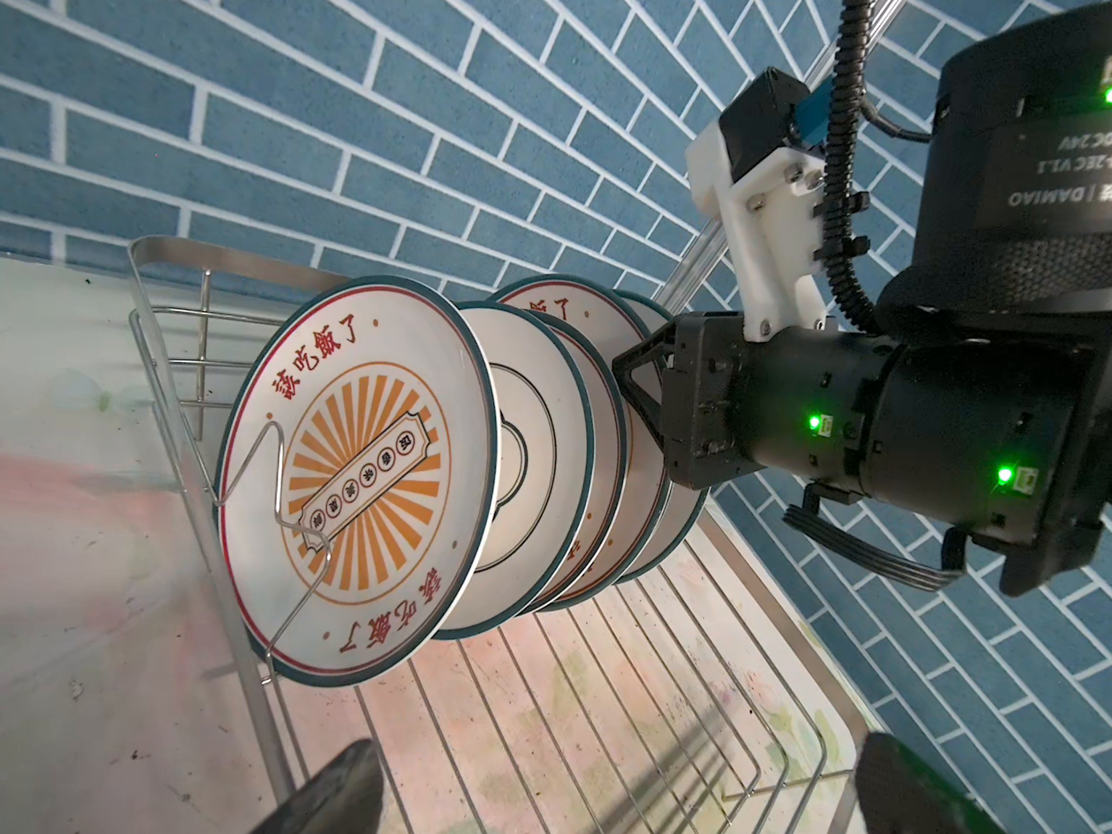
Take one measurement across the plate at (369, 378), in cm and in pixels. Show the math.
Real size: about 18.2 cm
Edges: (349, 684), (364, 278)
Apparent size = sqrt((364 - 349)^2 + (684 - 278)^2) = 406 px
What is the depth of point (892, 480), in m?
0.145
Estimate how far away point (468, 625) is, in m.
0.260
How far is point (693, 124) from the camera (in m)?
0.566
